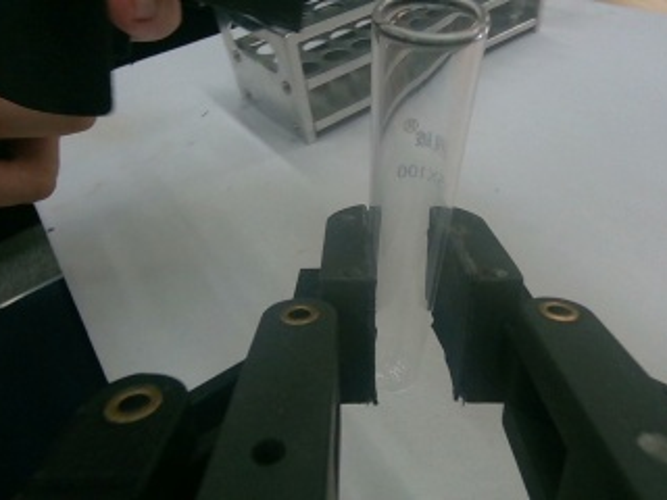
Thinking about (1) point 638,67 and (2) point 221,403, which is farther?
(1) point 638,67

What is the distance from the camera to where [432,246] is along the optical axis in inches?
3.12

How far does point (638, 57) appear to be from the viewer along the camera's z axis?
32.6 cm

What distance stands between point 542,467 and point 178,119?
0.355m

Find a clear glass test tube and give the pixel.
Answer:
(422, 126)

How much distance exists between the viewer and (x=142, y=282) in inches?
9.51

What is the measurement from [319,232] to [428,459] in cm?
12.9

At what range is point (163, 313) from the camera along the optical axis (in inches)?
8.83

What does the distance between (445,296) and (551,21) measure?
408mm

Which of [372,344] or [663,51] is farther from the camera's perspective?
[663,51]

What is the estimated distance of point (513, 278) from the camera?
0.074m

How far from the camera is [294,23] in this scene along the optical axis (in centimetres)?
15.1

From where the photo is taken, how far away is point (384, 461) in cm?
15.9

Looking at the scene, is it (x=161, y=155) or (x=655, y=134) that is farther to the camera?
(x=161, y=155)

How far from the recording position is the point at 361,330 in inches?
3.09

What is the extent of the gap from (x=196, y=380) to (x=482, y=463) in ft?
0.388

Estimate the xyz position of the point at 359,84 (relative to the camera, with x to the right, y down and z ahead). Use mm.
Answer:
(18, -113, 309)

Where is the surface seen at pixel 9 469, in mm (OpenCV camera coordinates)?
(-146, 100, 216)
